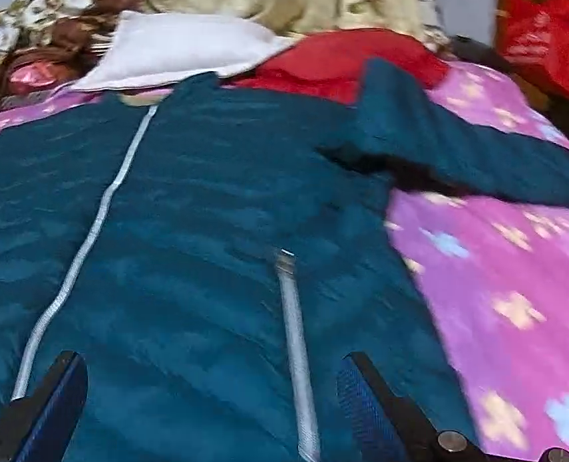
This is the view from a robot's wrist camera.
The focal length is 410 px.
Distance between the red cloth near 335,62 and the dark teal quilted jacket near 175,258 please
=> 53.8 cm
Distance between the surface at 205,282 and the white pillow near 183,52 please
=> 60.5 cm
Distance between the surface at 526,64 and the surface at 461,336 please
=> 106.1 cm
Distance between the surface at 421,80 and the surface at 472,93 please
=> 10.9 cm
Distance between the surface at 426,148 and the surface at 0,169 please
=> 53.9 cm
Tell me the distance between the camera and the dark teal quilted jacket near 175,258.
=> 33.8 cm
